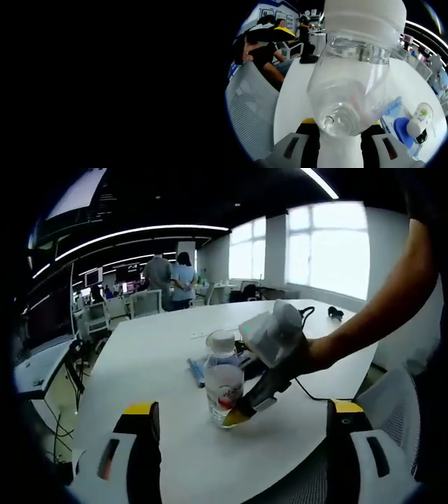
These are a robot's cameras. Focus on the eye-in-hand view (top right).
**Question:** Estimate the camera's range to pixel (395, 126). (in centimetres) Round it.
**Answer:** About 13 cm.

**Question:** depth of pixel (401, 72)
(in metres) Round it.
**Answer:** 0.37 m.

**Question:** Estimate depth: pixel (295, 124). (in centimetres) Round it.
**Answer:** Depth: 13 cm.

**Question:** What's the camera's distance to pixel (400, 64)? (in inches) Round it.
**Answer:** That's 19 in.

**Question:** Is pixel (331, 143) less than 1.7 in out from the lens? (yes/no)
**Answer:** no

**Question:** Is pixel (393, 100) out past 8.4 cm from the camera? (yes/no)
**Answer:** yes

